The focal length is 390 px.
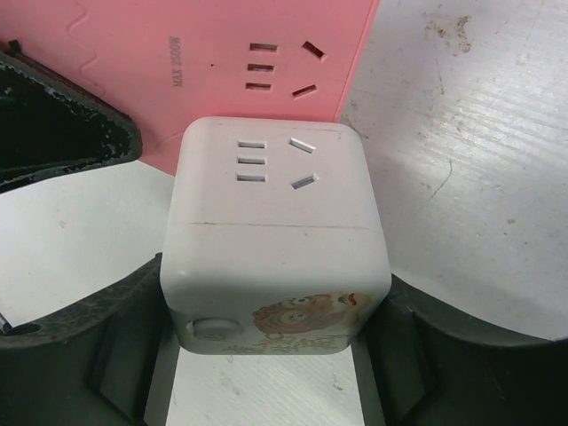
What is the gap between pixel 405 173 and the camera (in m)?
0.179

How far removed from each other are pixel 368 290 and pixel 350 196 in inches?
1.00

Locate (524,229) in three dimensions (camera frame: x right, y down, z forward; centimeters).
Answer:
(9.8, 0.7, 15.8)

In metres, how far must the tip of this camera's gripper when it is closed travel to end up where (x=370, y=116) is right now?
0.088

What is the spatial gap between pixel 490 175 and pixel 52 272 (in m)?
0.341

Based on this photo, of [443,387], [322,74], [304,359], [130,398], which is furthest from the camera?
[304,359]

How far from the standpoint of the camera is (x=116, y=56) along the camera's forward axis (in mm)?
103

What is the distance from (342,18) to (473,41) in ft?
0.309

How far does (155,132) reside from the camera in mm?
123

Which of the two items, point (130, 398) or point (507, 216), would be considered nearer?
point (130, 398)

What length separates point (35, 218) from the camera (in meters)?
0.338

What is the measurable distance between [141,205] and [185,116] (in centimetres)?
16.6

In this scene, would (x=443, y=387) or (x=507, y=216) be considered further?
(x=507, y=216)

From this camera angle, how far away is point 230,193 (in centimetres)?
10.0

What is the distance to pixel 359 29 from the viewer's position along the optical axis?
9.9 centimetres

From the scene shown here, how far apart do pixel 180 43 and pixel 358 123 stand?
0.354 ft

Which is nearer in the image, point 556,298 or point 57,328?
point 57,328

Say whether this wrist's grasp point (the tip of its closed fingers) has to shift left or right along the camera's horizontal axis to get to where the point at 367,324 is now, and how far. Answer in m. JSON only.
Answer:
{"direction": "right", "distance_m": 0.031}

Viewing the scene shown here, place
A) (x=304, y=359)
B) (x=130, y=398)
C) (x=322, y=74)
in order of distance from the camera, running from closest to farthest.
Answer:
(x=130, y=398)
(x=322, y=74)
(x=304, y=359)

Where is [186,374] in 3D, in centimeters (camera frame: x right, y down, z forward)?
(-6.6, 10.9, 25.7)

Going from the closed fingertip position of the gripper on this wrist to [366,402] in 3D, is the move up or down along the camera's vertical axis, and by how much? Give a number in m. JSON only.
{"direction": "down", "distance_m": 0.040}

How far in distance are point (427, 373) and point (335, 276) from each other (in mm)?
28

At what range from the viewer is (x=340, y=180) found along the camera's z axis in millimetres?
107

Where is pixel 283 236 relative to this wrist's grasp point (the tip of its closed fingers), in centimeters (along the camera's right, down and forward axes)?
(0.7, -1.2, -5.5)

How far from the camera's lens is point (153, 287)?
0.104 m

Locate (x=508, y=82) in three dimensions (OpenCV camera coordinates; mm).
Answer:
(91, -53, 157)

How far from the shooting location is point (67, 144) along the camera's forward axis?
11.2 cm
